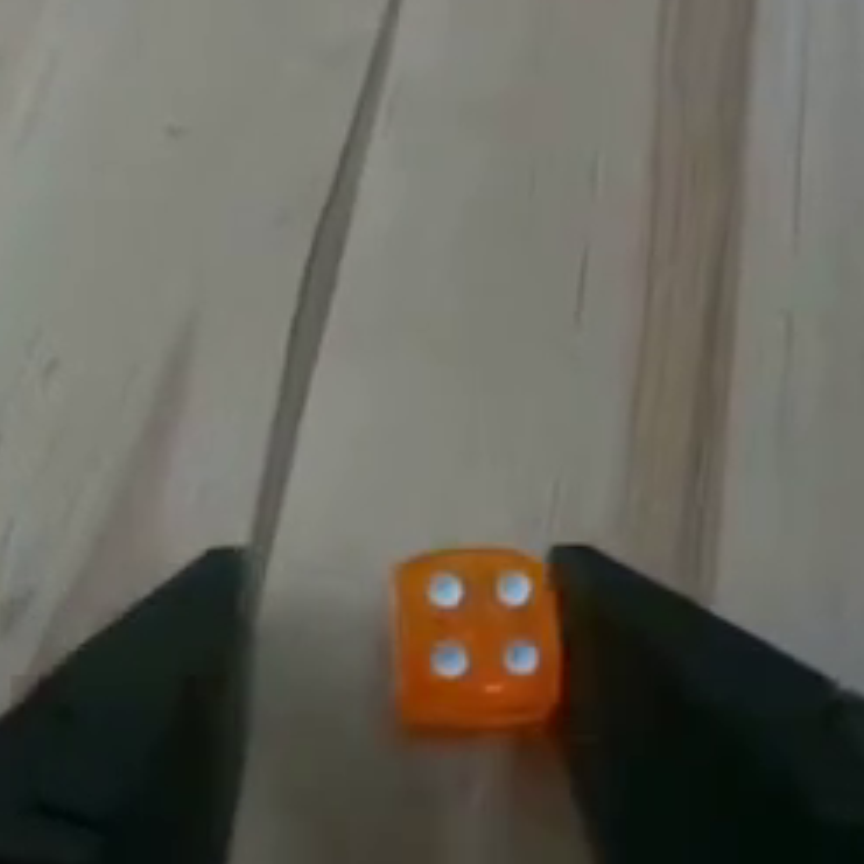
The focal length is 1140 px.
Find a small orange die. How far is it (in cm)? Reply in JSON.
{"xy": [473, 641], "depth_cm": 10.1}
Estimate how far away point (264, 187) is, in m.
0.126
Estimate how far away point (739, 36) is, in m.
0.134
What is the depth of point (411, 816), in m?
0.101
